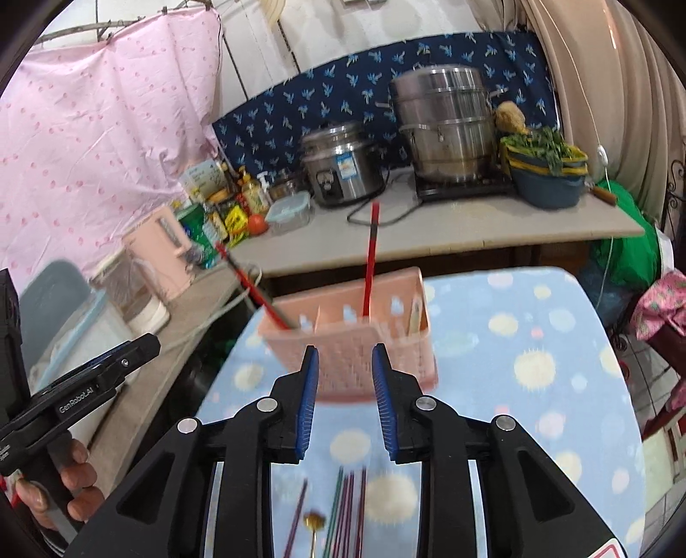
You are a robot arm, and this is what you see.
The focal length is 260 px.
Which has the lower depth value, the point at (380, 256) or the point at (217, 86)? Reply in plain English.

Depth-wise, of the point at (380, 256) and the point at (217, 86), the nearer is the point at (380, 256).

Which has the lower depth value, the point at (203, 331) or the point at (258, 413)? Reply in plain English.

Depth-wise, of the point at (203, 331) and the point at (258, 413), the nearer is the point at (258, 413).

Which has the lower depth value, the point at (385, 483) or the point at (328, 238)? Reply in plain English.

Depth-wise, of the point at (385, 483) and the point at (328, 238), the nearer is the point at (385, 483).

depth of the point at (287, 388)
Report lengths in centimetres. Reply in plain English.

The picture puts the point at (287, 388) at a depth of 8.8 cm.

